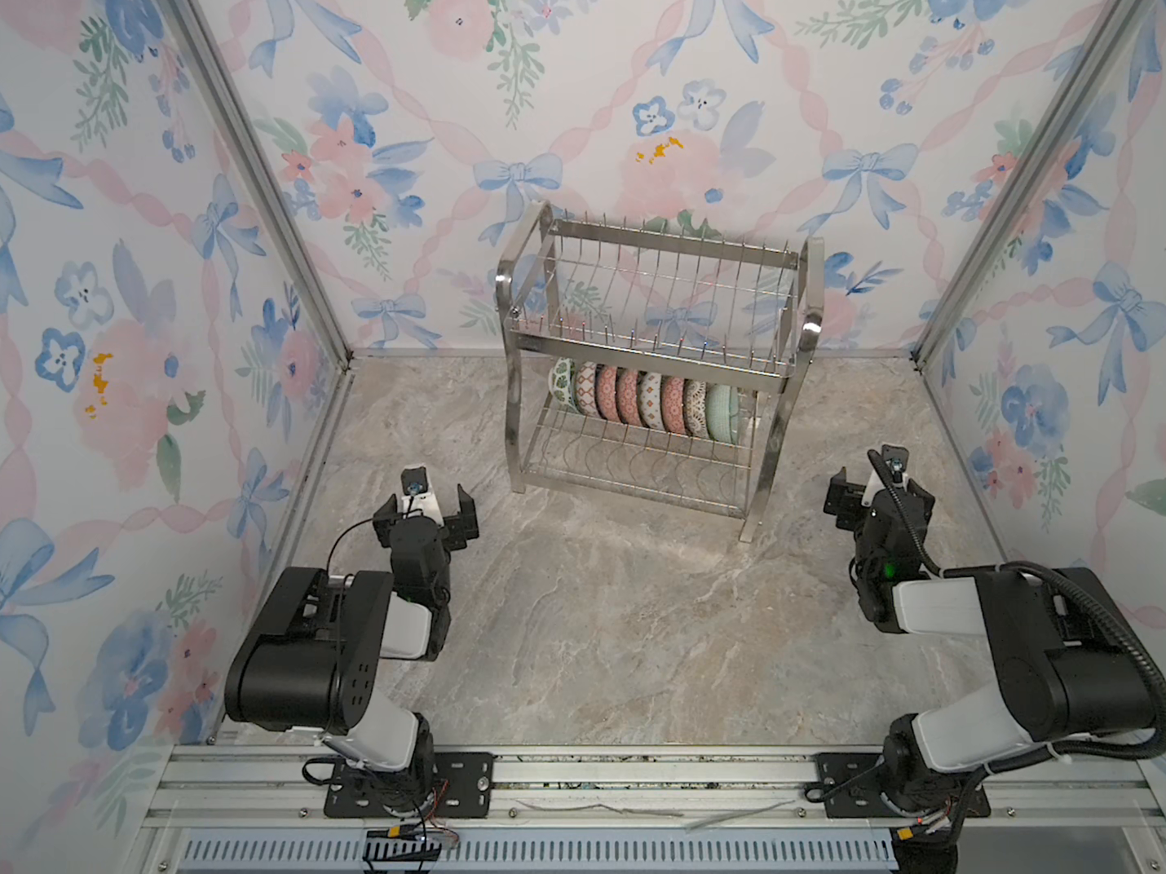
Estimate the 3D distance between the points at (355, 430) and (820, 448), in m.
0.842
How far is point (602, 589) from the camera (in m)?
0.923
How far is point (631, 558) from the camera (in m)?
0.954
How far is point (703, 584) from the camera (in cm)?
92.8
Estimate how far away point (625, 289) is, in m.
1.136
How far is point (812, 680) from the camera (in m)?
0.841
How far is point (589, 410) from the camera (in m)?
1.039
